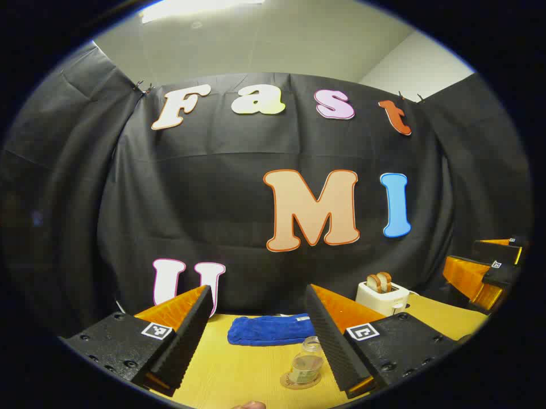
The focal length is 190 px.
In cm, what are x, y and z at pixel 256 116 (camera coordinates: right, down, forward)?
(-5.9, -39.9, 64.8)

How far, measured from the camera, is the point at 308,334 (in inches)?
16.49

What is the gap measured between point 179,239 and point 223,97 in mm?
712

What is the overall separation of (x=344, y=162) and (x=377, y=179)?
0.536ft

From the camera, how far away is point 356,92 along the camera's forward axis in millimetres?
705

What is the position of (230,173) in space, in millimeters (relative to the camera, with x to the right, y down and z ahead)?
(-147, -124, 616)

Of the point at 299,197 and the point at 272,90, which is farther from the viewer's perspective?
the point at 272,90

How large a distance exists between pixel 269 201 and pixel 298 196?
9.9 cm

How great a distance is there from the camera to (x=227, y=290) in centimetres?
58.4

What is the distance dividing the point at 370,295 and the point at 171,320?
22.90 inches

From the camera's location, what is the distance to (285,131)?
2.113ft

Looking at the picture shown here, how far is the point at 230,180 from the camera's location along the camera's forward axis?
614mm

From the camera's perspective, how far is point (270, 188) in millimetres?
617

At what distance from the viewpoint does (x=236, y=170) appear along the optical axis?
0.618 meters

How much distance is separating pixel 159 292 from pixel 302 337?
0.530 meters

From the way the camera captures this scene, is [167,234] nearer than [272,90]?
Yes

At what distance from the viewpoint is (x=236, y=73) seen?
0.711 metres

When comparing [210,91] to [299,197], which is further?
[210,91]

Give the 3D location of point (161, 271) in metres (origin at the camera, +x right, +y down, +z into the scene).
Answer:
(-0.416, 0.289, 0.550)

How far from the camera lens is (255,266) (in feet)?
1.950

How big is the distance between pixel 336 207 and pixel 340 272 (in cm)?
28.0
